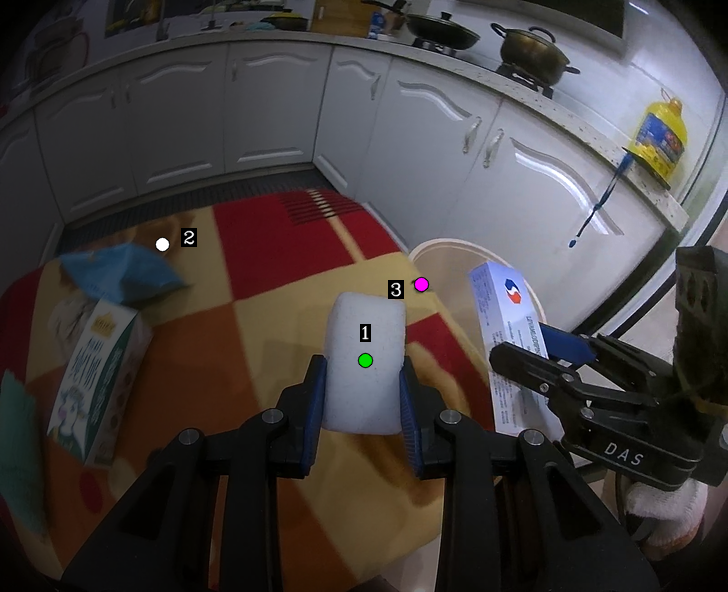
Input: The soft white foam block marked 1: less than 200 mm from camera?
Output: Yes
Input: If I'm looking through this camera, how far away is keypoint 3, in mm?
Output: 287 mm
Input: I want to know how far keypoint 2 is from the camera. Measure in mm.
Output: 244 mm
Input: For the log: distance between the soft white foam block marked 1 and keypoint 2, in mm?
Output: 268 mm
